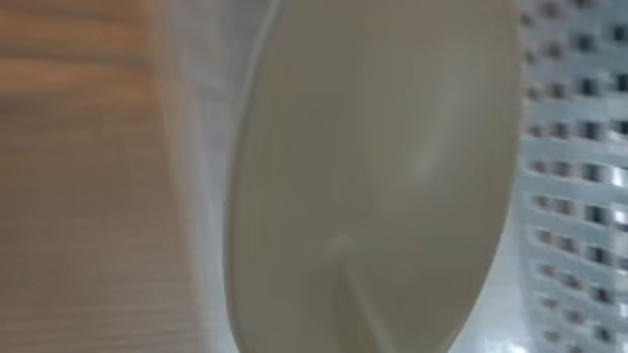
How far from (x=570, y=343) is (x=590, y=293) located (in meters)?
0.02

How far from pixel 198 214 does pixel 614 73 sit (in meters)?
0.17

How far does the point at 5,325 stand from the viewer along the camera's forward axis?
253mm

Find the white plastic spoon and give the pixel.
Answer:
(366, 224)

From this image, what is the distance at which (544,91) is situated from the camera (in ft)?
0.83

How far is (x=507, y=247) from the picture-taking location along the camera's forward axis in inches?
10.28

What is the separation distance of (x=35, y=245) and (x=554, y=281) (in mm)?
202

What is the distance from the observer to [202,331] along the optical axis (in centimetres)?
25.8

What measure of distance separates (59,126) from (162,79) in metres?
0.04

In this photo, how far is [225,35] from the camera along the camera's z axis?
25.0 centimetres

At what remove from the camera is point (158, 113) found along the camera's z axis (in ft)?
0.82

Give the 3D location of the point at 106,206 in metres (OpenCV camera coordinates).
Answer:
(-0.077, 0.012, 0.252)

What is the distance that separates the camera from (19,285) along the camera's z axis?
0.25 metres

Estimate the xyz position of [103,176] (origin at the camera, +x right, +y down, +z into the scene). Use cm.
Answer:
(-7.8, 0.1, 25.1)

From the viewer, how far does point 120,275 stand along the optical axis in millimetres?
254
